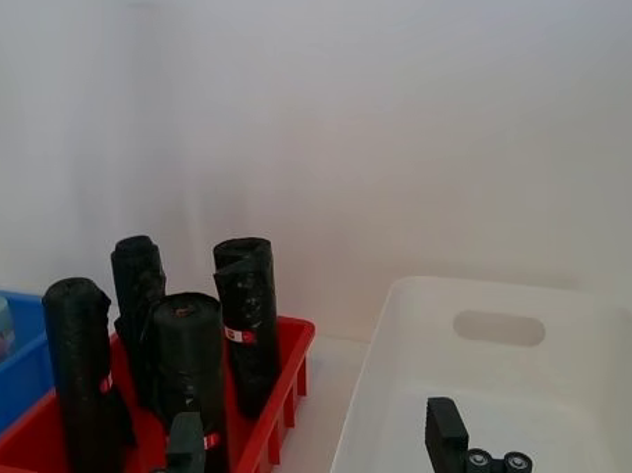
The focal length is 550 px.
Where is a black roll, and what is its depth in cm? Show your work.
Position in the image: (96, 416)
Opposite edges: (56, 385), (110, 375)
Apparent span = sqrt((110 - 56)**2 + (385 - 375)**2) = 55 px
Physical span ~ 3.7 cm
Depth = focal length * physical span / apparent span = 550 * 3.7 / 55 = 37.0 cm
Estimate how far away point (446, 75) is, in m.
0.49
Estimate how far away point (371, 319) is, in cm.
60.5
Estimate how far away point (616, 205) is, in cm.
48.8
